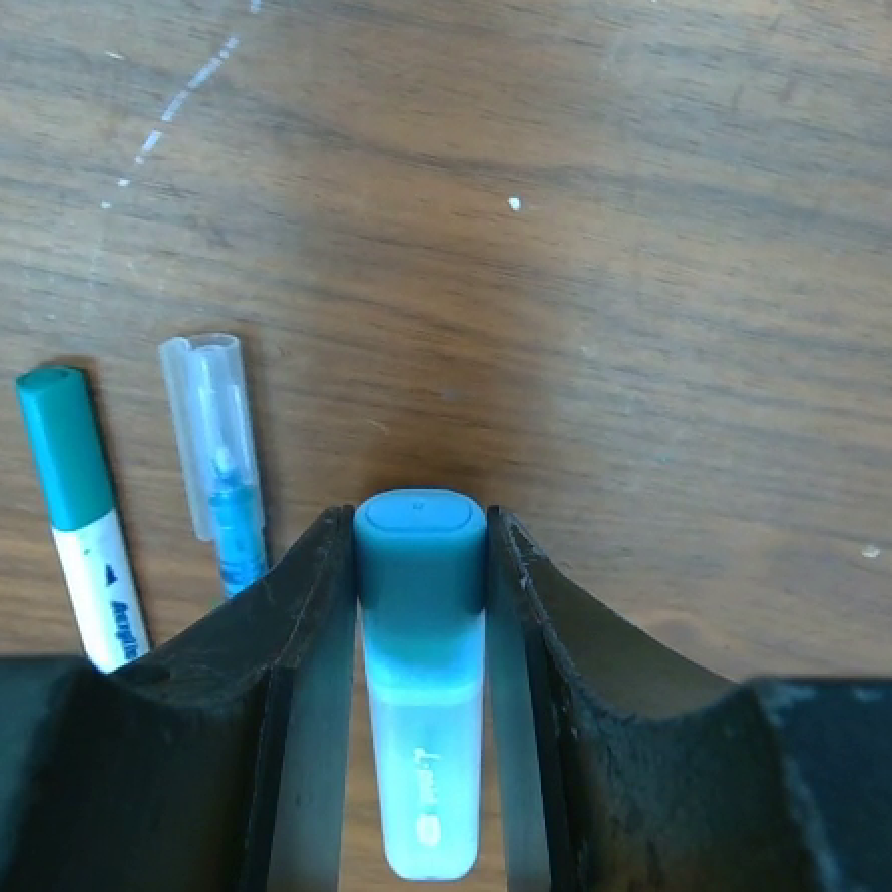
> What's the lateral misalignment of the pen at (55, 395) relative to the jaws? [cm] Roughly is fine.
left: 7
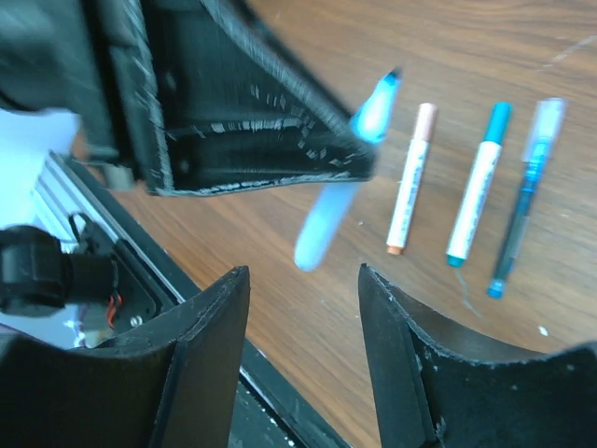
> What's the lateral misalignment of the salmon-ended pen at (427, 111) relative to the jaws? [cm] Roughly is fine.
right: 10
